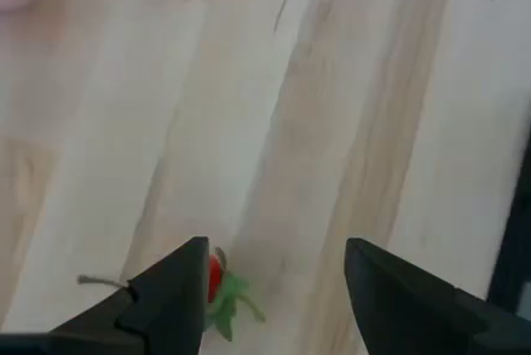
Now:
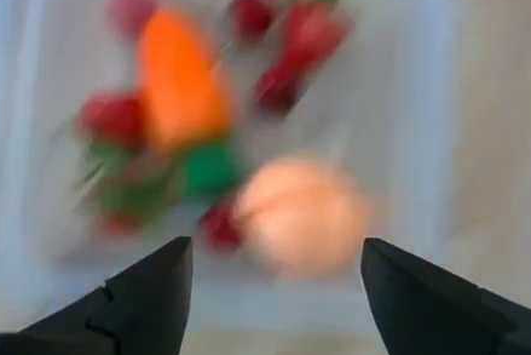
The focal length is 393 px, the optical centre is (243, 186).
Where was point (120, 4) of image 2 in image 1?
out of view
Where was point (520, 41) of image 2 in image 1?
out of view
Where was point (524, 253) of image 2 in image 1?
[241, 10]
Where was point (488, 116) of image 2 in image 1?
out of view
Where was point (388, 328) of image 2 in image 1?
on the gripper
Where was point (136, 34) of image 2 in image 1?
out of view
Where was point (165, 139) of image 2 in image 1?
out of view
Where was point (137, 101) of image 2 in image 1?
out of view
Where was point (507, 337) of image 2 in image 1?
on the gripper
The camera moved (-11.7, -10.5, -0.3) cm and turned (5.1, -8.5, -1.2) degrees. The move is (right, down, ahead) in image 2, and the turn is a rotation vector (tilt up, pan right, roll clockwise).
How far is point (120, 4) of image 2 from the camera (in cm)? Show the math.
Same point in image 1: out of view, so can't triangulate
Estimated depth ~ 18.7 cm
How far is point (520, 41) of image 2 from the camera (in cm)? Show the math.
Same point in image 1: out of view, so can't triangulate
Estimated depth ~ 21.3 cm
